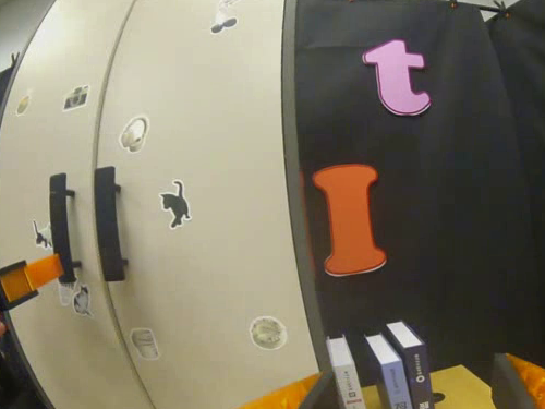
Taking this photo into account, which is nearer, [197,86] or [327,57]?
[197,86]

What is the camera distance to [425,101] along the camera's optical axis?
0.927m

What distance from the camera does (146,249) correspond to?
15.55 inches

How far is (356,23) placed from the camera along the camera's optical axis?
1011mm

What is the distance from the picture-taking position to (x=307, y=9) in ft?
3.468

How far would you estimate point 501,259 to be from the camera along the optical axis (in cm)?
85.3

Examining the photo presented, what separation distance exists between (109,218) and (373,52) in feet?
3.088

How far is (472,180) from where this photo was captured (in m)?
0.889

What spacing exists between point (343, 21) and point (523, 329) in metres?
1.315

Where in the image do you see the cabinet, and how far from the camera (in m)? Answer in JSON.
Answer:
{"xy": [195, 146], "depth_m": 0.409}

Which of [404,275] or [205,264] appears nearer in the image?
[205,264]

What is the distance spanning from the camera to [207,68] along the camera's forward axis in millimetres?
426

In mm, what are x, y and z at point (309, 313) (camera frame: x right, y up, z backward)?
(35, -138, -375)

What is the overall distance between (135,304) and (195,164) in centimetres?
19.9

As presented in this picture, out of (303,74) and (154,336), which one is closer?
(154,336)

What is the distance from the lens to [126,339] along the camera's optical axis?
0.385 metres

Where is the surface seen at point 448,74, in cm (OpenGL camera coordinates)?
(51.9, 48.4, -93.5)

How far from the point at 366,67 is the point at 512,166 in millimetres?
582
